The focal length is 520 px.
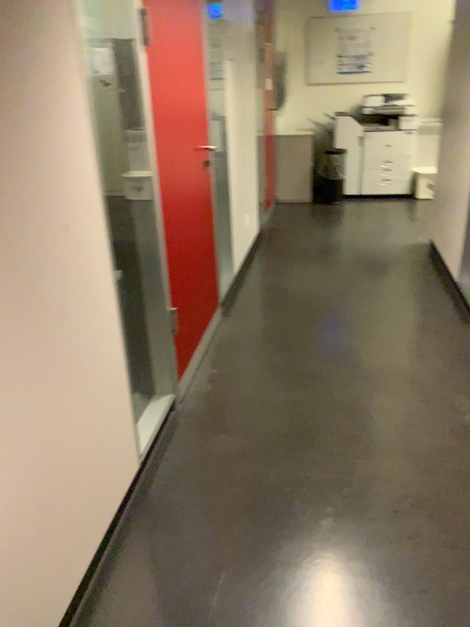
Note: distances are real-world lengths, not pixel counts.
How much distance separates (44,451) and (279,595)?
81 centimetres

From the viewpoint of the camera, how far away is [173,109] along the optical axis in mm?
2385

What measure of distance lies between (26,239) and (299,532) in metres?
1.25

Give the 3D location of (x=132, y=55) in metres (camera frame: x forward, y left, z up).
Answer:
(1.83, 0.36, 0.91)

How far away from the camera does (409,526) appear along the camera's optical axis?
67.6 inches

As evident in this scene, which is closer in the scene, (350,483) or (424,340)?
(350,483)

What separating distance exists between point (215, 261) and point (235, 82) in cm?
157

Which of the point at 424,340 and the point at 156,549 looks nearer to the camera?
the point at 156,549

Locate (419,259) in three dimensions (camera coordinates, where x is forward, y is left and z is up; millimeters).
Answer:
(4121, -1467, 430)

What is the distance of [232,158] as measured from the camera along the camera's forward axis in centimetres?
395

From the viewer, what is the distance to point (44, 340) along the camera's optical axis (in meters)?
1.27

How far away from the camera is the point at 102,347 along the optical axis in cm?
165

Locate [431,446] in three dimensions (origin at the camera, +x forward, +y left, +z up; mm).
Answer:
(2080, -786, -529)

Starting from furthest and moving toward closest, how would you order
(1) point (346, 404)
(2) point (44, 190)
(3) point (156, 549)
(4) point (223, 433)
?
(1) point (346, 404), (4) point (223, 433), (3) point (156, 549), (2) point (44, 190)

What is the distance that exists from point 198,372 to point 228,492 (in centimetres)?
88

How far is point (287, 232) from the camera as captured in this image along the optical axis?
497 cm

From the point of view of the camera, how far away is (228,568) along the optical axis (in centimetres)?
161

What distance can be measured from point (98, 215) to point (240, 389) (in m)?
1.23

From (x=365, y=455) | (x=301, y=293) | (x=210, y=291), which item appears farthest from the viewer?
(x=301, y=293)

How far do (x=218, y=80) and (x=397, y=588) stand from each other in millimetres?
3231

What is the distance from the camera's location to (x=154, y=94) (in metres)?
2.05

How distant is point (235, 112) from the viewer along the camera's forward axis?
3.97 metres

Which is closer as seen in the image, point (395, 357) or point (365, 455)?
point (365, 455)
